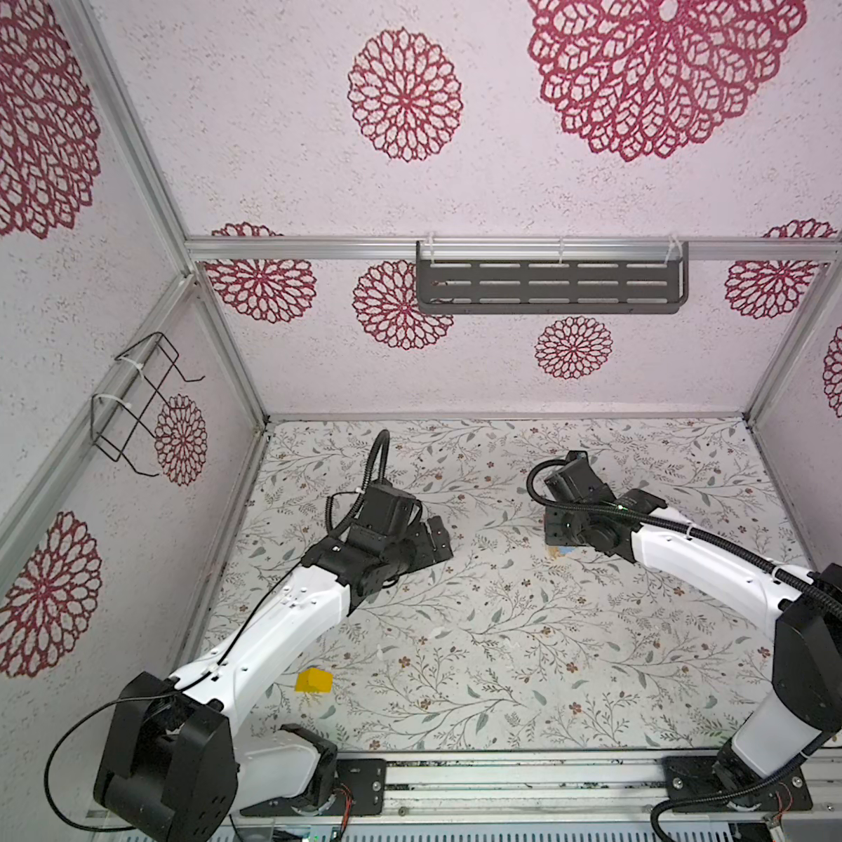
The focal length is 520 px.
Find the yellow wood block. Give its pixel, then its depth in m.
(313, 680), 0.846 m
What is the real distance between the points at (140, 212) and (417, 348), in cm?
53.0
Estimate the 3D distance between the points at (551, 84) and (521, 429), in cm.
65.5
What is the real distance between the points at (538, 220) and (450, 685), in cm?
81.2
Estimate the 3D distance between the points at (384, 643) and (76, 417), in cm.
56.7
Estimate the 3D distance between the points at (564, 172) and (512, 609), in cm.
74.9
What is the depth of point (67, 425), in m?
0.71
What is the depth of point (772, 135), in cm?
82.6
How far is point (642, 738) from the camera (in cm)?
80.1
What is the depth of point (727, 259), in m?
1.00
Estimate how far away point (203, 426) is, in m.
1.05
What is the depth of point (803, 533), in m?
1.09
